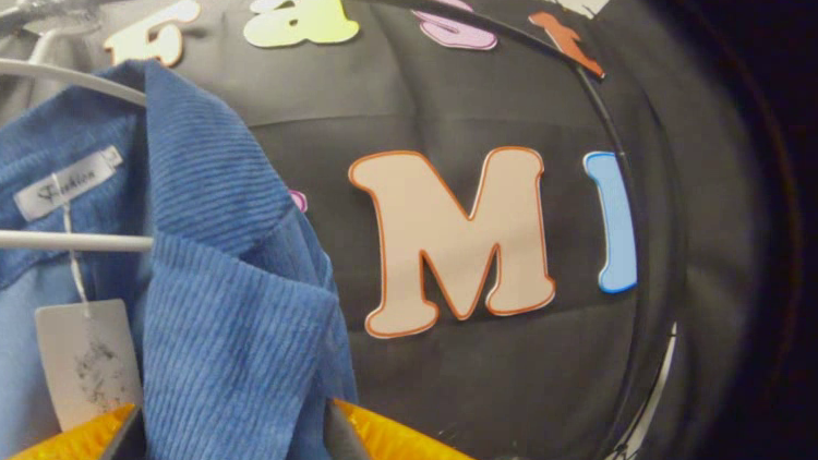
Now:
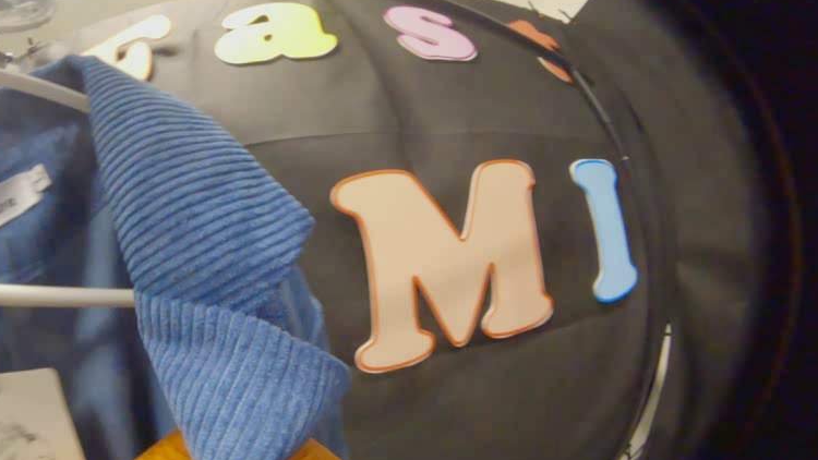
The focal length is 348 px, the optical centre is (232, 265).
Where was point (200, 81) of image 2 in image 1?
[228, 61]
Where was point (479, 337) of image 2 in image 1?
[482, 313]
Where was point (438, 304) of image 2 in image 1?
[444, 278]
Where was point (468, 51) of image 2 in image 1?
[488, 41]
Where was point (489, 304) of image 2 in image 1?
[492, 282]
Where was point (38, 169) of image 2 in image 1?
[111, 149]
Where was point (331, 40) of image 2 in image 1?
[353, 27]
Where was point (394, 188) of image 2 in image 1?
[407, 168]
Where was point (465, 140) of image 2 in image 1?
[479, 126]
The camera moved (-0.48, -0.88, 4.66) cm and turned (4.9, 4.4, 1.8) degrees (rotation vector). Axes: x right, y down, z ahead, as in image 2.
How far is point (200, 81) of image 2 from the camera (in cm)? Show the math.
In image 1: (228, 61)
Lens distortion: too large to triangulate
Depth ≈ 55.6 cm
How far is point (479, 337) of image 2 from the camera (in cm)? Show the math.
In image 1: (482, 313)
Lens distortion: too large to triangulate
Depth ≈ 39.5 cm
